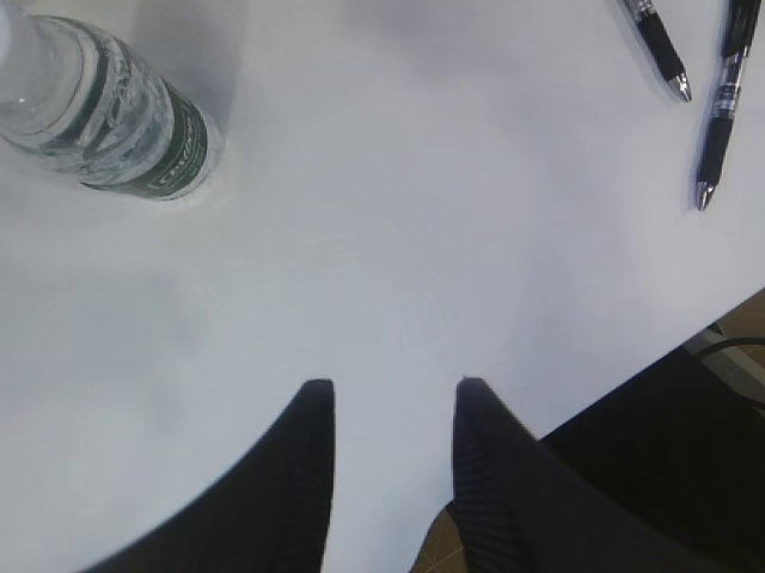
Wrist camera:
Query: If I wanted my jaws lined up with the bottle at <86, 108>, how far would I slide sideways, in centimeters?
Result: 10.9 cm to the left
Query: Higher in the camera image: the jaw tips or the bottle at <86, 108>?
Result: The bottle at <86, 108>
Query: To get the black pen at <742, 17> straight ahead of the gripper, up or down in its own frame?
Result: Up
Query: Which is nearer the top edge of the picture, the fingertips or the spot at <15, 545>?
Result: The fingertips
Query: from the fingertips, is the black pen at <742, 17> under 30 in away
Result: Yes
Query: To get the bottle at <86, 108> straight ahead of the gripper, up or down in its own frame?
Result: Up
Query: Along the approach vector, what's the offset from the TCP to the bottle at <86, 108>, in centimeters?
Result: Roughly 11.7 cm
